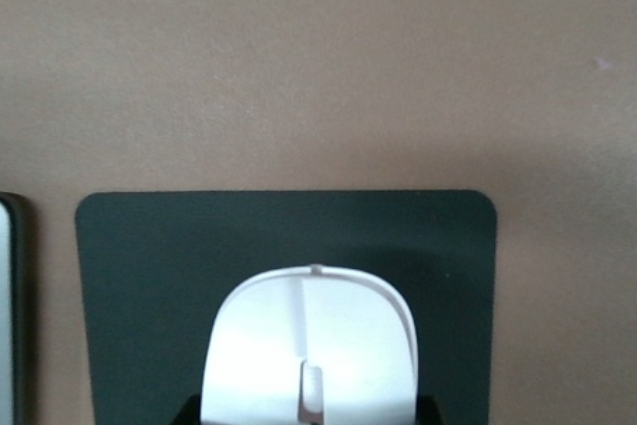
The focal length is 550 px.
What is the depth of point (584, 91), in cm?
19.8
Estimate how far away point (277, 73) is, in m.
0.200
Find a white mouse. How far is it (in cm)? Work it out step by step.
Pixel: (307, 397)
Edges: (200, 415), (414, 418)
Apparent size = √((414 - 200)² + (418 - 415)²) = 214 px
True size ≈ 5.6 cm
Distance = focal length × true size / apparent size = 550 × 5.6 / 214 = 14.4 cm
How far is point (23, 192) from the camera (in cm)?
21.1
